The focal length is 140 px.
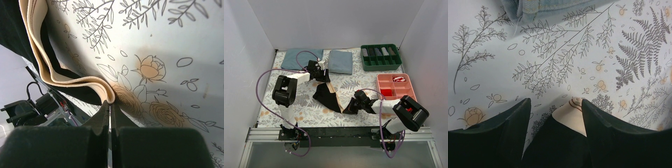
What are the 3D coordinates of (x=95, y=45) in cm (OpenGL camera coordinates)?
(-1.4, 3.3, -11.1)

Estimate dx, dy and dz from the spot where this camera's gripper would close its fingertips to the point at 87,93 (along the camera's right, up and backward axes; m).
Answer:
(-0.026, 0.010, -0.007)

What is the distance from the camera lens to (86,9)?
9.2cm

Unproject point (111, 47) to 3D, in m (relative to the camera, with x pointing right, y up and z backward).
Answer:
(0.000, 0.027, -0.097)

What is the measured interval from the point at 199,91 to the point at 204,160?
0.153 feet

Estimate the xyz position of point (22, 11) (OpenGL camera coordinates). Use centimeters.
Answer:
(-7.6, 6.3, -11.6)

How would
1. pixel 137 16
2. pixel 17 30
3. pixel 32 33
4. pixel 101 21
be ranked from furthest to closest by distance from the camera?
pixel 17 30 → pixel 32 33 → pixel 101 21 → pixel 137 16

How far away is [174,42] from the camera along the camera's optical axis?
0.204 feet

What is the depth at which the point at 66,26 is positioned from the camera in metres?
0.128

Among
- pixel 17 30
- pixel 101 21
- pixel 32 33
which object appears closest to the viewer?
pixel 101 21

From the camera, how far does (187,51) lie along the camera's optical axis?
0.060 m

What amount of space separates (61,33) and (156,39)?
0.112m

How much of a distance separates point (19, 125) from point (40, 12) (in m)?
0.354

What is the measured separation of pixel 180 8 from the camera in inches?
2.06

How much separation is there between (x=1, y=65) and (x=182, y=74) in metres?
0.721

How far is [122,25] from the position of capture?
78 millimetres

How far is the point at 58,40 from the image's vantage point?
0.162m

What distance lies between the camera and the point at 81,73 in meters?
0.171

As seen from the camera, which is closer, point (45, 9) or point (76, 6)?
point (76, 6)

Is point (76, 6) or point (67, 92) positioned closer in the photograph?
point (76, 6)

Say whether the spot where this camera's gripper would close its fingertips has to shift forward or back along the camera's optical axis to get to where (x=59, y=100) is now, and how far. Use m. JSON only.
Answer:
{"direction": "forward", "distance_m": 0.284}

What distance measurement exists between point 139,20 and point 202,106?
2.17 inches

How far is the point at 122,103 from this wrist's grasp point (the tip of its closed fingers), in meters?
0.017

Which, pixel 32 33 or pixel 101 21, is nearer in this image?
pixel 101 21

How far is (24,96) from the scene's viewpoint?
2.220 ft

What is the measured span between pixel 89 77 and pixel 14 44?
11.9cm

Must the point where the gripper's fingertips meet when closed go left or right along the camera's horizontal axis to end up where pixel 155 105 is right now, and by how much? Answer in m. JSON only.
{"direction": "right", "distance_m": 0.033}
